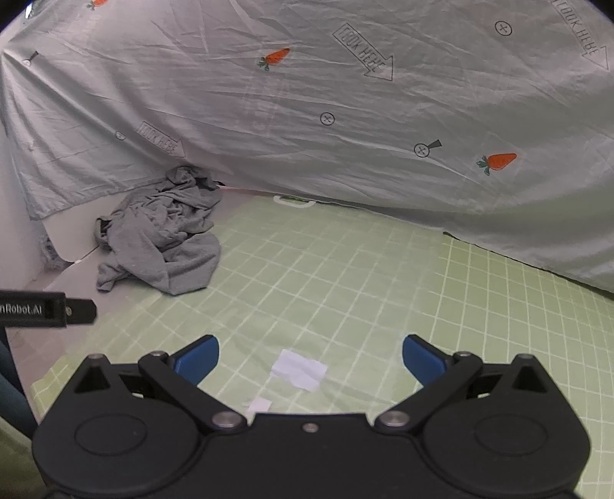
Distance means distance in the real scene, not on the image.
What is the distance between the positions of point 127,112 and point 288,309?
20.63 inches

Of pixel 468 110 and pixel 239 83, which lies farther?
pixel 239 83

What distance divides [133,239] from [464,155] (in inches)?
22.30

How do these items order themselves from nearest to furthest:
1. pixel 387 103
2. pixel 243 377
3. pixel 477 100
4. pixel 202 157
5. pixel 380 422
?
1. pixel 380 422
2. pixel 243 377
3. pixel 477 100
4. pixel 387 103
5. pixel 202 157

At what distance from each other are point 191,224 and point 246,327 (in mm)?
243

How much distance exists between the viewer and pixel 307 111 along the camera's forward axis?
0.471 metres

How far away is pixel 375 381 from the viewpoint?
0.276m

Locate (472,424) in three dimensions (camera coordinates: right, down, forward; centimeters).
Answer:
(3.5, 3.5, 4.9)

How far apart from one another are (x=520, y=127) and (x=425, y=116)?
0.161 metres

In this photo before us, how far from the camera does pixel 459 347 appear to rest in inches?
11.77

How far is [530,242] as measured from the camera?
1.385 ft

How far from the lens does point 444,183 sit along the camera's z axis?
45.4cm

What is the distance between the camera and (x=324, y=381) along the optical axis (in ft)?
0.915

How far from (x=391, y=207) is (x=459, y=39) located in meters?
0.338

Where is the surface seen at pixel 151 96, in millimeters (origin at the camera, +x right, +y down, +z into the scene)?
(-333, -351, 455)

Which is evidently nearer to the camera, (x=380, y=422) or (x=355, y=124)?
(x=380, y=422)

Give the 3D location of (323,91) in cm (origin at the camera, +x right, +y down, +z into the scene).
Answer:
(2.0, -30.5, 44.0)

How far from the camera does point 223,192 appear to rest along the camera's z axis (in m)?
0.638

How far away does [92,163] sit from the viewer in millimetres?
436

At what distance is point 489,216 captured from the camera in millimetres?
445

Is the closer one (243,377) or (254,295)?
(243,377)

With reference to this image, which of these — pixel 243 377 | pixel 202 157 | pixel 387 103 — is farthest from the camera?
pixel 202 157

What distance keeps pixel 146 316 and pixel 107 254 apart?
0.745ft
